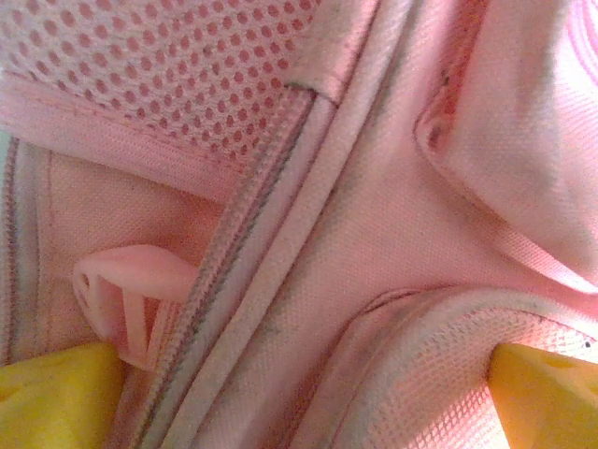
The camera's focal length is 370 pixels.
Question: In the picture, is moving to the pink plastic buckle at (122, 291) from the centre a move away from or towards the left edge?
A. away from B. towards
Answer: B. towards

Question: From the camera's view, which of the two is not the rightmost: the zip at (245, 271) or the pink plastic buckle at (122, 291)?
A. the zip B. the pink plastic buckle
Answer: B. the pink plastic buckle

